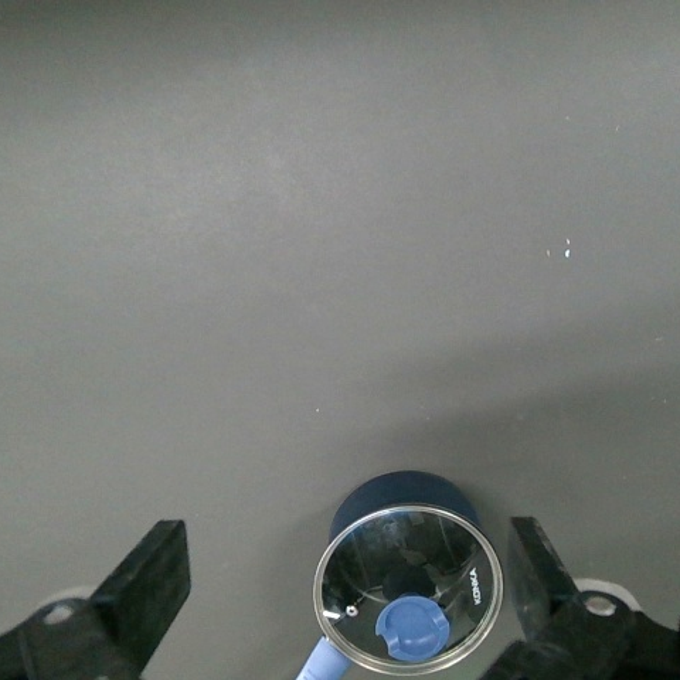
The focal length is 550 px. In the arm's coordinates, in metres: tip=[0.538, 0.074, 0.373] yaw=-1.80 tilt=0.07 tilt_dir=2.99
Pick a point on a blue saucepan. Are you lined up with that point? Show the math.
Blue saucepan: at (408, 588)
Where the gripper would land: (371, 350)
Offset right in the image ≈ 0.029 m
Offset up in the image ≈ -0.196 m
Image right, in the arm's axes = (cos(yaw), sin(yaw)) = (cos(-1.80), sin(-1.80)) = (-0.227, -0.974)
Image up, in the arm's axes = (-sin(yaw), cos(yaw)) = (0.974, -0.227)
Move = offset right * image right + offset up * image up = 0.029 * (-0.227, -0.974) + (-0.196) * (0.974, -0.227) = (-0.197, 0.016) m
New position = tip + move = (0.538, 0.074) + (-0.197, 0.016) = (0.341, 0.090) m
Length of the move = sqrt((-0.197)^2 + 0.016^2) = 0.198 m
Lined up (within 0.02 m)? 0.198 >= 0.02, so no
